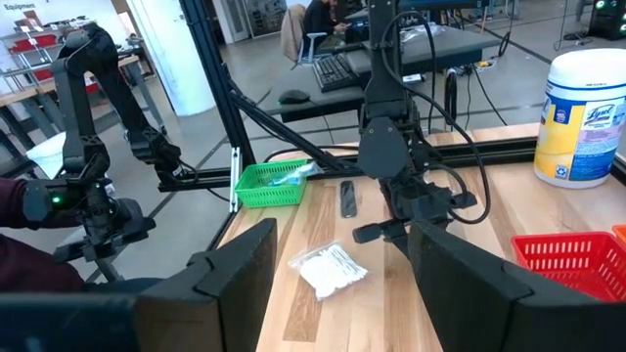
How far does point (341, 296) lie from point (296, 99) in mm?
761

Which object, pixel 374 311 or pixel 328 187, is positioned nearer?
pixel 374 311

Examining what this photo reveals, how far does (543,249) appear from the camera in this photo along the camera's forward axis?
1.356ft

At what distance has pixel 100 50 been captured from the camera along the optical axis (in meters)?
0.646

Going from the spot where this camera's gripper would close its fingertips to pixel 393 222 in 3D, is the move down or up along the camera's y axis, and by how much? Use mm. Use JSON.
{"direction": "down", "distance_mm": 49}

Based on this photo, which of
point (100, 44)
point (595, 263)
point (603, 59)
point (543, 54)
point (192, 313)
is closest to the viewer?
point (192, 313)

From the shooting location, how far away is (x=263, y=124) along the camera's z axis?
71.5cm

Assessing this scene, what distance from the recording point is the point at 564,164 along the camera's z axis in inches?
21.14

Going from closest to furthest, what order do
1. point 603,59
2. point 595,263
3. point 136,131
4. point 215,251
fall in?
point 215,251
point 595,263
point 603,59
point 136,131

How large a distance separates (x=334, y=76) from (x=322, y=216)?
2.286 ft

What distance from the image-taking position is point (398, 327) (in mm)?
405

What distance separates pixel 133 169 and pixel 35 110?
0.932 meters

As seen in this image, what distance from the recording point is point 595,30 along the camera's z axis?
3.923 metres

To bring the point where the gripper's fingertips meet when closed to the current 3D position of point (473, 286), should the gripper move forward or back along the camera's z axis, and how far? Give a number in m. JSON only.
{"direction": "back", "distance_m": 0.040}

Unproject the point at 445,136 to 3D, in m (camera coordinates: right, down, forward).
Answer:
(0.336, -0.104, 0.806)

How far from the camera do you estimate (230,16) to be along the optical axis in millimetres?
5270

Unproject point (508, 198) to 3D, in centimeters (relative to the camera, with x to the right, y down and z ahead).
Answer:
(35.0, 3.9, 56.6)

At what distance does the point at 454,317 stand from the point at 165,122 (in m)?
5.079

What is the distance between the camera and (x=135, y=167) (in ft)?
10.950

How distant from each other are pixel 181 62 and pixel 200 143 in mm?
1373

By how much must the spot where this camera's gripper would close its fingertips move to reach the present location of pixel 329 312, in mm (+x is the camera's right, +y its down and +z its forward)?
(12, 172, 336)

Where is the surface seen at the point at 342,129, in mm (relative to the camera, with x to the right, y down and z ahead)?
(266, -429, 2862)

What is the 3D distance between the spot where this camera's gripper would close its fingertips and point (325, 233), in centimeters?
48.9

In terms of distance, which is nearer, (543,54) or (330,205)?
(330,205)

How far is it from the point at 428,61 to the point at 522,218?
65.9cm

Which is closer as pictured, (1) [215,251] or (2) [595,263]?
(1) [215,251]

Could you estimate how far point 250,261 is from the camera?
76mm
